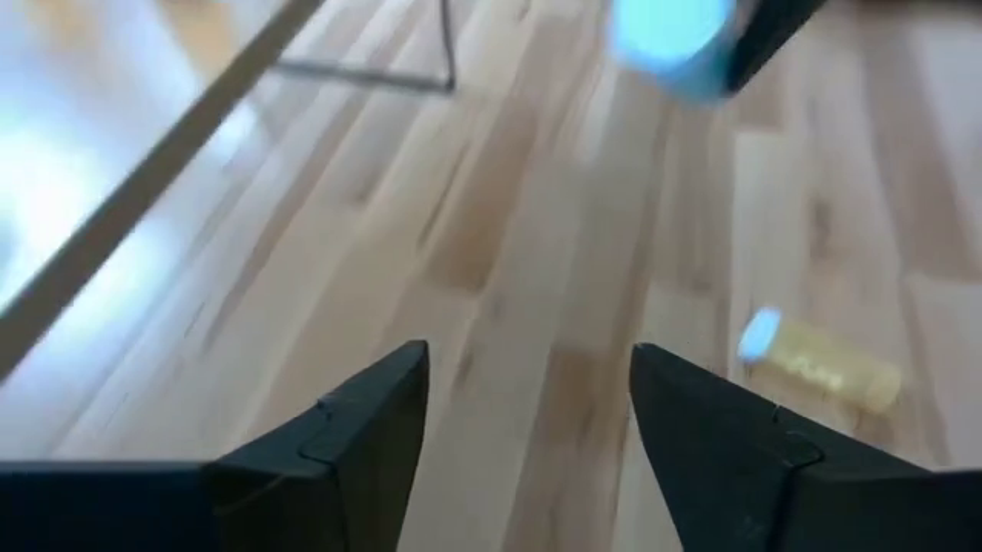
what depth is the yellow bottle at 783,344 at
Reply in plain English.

I'd say 253mm.

